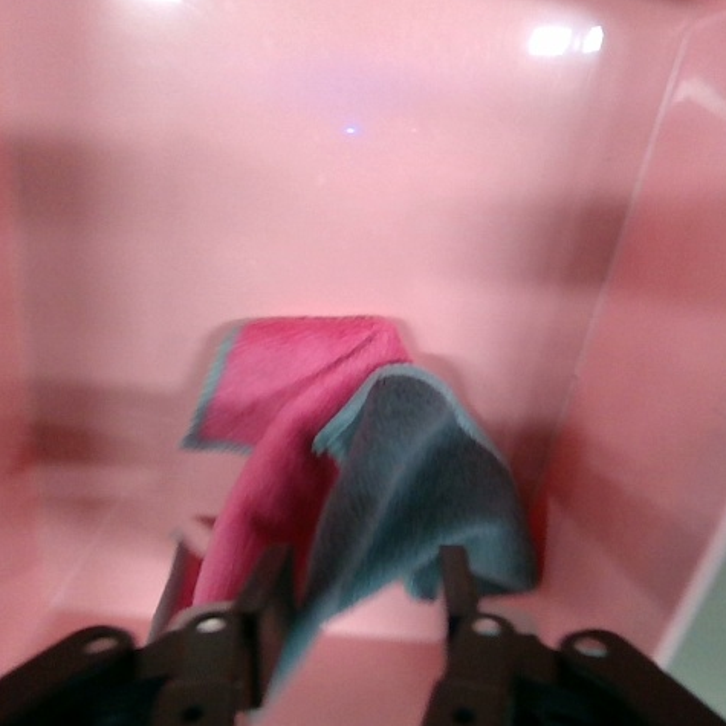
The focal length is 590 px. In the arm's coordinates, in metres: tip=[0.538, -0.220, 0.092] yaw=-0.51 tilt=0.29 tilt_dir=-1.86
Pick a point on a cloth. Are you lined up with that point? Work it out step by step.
Cloth: at (359, 471)
Where the gripper would land: (367, 565)
Error right in the picture ≈ -0.001 m
Error up in the picture ≈ 0.019 m
Picture right, in the arm's axes = (cos(yaw), sin(yaw)) = (cos(-0.51), sin(-0.51)) = (0.873, -0.488)
Picture up, in the arm's axes = (-sin(yaw), cos(yaw)) = (0.488, 0.873)
Move = error right × picture right + error up × picture up = -0.001 × (0.873, -0.488) + 0.019 × (0.488, 0.873) = (0.008, 0.017) m
Target = tip + move = (0.538, -0.220) + (0.008, 0.017) = (0.546, -0.203) m
Distance to move = √(0.008² + 0.017²) = 0.019 m
Lined up (within 0.02 m)? 0.019 < 0.02, so yes
